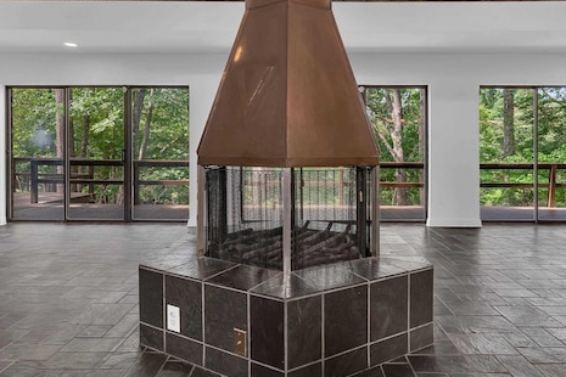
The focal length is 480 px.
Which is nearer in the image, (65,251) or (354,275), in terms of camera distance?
(354,275)

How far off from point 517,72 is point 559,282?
3.88 metres

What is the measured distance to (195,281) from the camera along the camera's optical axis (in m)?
2.36

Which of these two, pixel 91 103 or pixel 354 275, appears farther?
pixel 91 103

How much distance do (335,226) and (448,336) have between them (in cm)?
90

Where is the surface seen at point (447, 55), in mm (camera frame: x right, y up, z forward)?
(2311, 1875, 6609)

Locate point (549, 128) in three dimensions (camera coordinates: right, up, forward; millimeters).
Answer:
(3924, 888, 6924)

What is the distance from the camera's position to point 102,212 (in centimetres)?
713

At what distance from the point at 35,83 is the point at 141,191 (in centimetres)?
214

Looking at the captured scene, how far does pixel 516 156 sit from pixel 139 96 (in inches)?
221

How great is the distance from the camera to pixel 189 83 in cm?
676

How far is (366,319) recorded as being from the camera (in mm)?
2323

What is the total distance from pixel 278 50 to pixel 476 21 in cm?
354

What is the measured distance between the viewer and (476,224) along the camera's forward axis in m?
6.72

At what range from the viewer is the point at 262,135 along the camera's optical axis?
2.47m

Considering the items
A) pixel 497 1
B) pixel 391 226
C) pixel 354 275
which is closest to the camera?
pixel 354 275

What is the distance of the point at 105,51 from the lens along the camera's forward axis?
6.53 m

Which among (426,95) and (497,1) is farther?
(426,95)

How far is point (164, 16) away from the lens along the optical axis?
5.21 metres

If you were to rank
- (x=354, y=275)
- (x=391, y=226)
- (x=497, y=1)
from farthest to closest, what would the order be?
(x=391, y=226)
(x=497, y=1)
(x=354, y=275)

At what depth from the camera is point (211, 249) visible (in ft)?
9.42

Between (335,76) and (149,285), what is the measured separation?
4.97 feet

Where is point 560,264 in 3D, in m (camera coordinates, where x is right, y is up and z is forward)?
(2.58, -0.70, 4.42)
